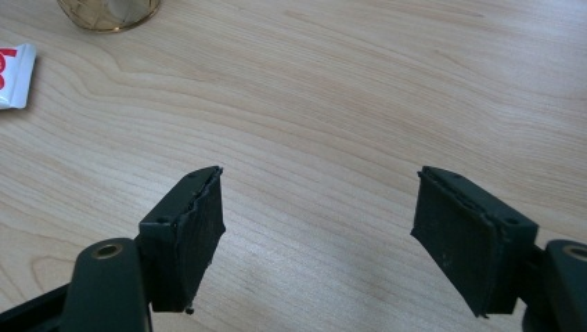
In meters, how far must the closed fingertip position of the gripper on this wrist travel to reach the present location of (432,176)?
0.041

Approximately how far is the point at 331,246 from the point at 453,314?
5.6 cm

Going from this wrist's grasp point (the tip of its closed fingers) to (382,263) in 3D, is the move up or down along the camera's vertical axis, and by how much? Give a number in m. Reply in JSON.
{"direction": "down", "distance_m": 0.037}

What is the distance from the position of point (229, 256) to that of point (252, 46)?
14.9cm

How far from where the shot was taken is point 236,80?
0.197 metres

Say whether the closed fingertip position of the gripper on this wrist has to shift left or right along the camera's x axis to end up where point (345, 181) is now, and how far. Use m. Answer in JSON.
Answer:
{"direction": "right", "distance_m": 0.018}

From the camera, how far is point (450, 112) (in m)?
0.179

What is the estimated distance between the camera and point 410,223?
0.471 ft

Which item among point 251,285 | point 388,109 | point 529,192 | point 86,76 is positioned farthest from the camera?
point 86,76

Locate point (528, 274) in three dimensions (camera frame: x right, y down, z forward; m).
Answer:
(0.050, 0.023, 0.063)

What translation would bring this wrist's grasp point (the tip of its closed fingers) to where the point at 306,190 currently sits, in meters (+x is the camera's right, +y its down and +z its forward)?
(-0.002, 0.006, 0.041)

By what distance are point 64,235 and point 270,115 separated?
121 millimetres

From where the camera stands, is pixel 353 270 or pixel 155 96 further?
pixel 155 96

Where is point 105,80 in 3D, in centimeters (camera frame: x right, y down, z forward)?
(-12.5, -5.7, 20.0)

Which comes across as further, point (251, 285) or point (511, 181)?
point (511, 181)

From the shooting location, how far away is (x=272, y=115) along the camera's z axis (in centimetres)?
18.0

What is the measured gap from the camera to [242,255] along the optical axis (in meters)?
0.137

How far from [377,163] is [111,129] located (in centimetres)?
15.5

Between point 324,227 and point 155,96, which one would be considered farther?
point 155,96

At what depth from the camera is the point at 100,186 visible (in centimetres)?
15.7

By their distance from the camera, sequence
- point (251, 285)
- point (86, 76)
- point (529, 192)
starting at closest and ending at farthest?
1. point (251, 285)
2. point (529, 192)
3. point (86, 76)

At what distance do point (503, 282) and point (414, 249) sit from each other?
73mm

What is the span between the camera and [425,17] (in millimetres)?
230

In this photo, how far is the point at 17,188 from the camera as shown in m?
0.157

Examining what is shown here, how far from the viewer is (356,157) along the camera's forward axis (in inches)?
6.45

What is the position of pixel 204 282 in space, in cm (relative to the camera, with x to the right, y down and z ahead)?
(-3.9, 5.1, 13.1)

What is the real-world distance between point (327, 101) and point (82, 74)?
167mm
